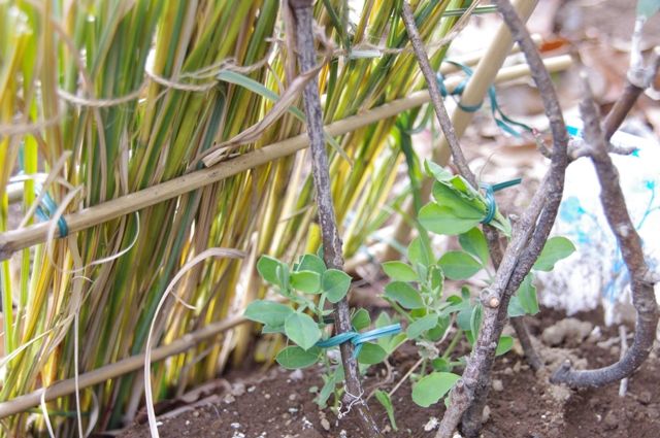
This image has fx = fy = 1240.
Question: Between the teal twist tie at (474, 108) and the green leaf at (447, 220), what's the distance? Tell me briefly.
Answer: ~17.1 cm

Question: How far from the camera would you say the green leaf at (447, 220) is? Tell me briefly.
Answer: Around 58.4 cm.

